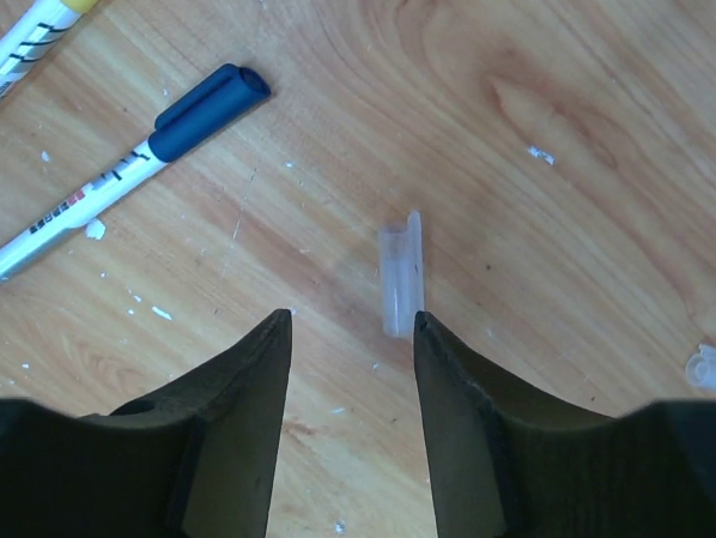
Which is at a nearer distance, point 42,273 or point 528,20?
point 528,20

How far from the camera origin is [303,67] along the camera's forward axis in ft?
0.46

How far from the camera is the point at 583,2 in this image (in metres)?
0.12

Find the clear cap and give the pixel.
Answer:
(402, 274)

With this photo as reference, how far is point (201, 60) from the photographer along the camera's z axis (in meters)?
0.14

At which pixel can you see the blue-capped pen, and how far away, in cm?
(132, 173), 15.2 cm

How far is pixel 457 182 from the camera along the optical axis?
0.15m

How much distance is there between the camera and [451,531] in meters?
0.09

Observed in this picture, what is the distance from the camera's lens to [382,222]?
159 millimetres

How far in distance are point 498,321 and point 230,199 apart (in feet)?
0.35

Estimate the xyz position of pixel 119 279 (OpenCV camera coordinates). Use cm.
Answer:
(-9.4, 0.4, 18.2)

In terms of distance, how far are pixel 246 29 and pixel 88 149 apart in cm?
7.2

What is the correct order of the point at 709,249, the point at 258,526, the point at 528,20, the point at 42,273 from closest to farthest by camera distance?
the point at 258,526, the point at 528,20, the point at 709,249, the point at 42,273

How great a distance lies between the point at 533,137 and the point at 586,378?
94mm

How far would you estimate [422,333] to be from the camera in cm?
12.9

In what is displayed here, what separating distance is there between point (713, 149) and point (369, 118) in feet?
0.34

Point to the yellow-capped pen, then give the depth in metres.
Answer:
(48, 11), 0.133 metres

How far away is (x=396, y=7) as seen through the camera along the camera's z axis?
131 mm

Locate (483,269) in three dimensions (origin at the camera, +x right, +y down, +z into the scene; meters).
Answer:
(0.043, 0.000, 0.162)

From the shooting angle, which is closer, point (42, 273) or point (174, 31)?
point (174, 31)
